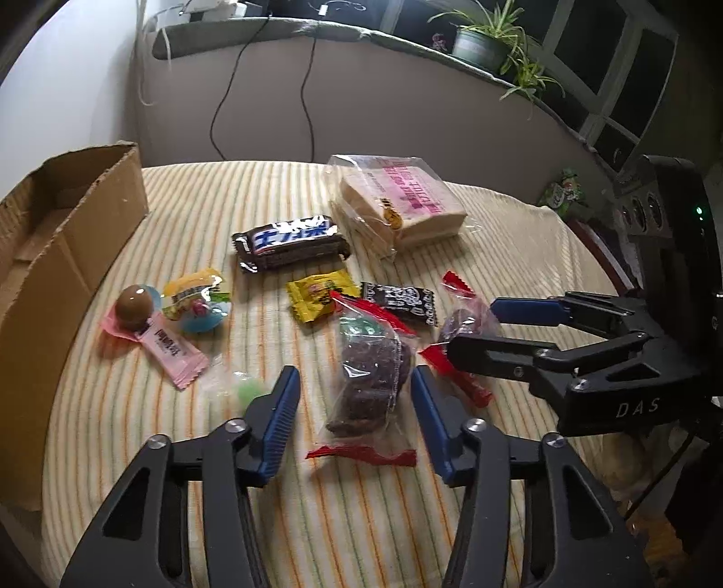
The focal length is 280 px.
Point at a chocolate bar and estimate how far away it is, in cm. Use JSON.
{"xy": [272, 245], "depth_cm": 16.4}
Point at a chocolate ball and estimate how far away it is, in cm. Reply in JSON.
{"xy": [134, 305], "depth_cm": 12.1}
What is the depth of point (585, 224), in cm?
71.0
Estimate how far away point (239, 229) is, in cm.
19.1
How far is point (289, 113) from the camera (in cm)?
46.0
